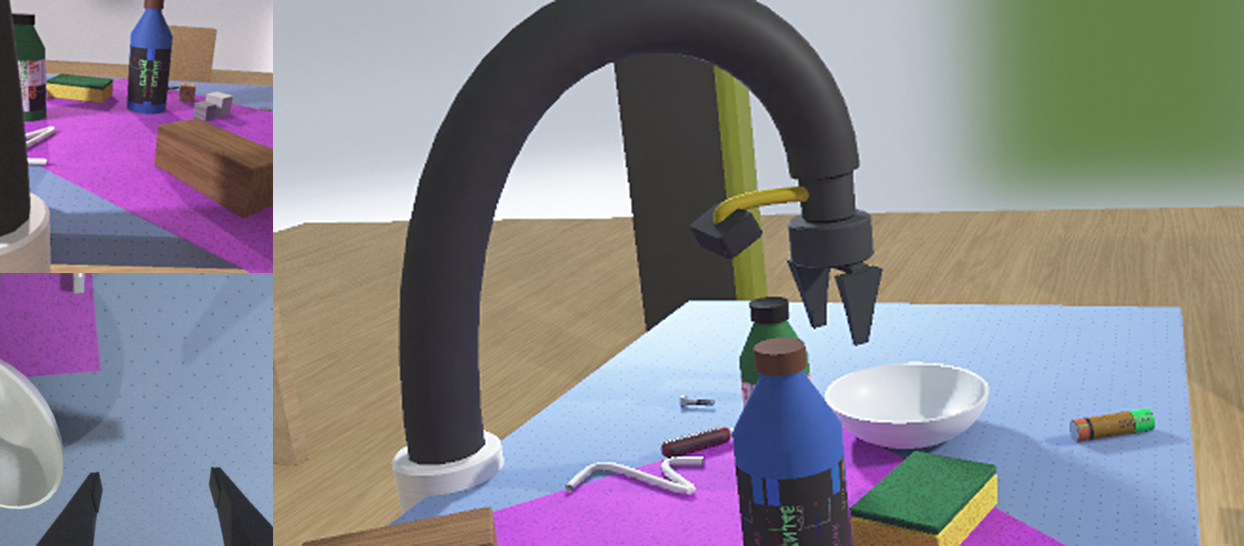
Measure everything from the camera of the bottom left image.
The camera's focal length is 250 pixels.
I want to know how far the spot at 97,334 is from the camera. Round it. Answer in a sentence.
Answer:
From the lens, the spot at 97,334 is about 6 in away.
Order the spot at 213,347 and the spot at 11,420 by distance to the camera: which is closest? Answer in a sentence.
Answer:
For the spot at 213,347 versus the spot at 11,420, closer to the camera is the spot at 213,347.
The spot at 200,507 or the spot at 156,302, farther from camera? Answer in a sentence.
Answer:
Given the spot at 200,507 and the spot at 156,302, the farther one from the lens is the spot at 200,507.
